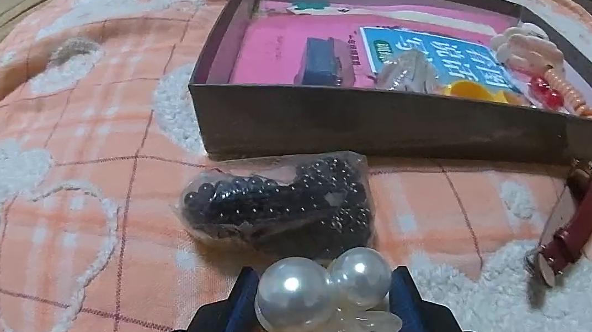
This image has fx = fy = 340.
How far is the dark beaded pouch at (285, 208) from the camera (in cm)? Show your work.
Actual size ≈ 7.0 cm
Edge pixels: (182, 217), (370, 202)
Size in the image = √((370 - 182)² + (217 - 202)²) = 189 px
Depth = focal length · actual size / size in the image = 340 · 7.0 / 189 = 12.6 cm
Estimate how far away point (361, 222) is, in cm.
12.6
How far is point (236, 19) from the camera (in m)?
0.220
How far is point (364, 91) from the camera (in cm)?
13.6
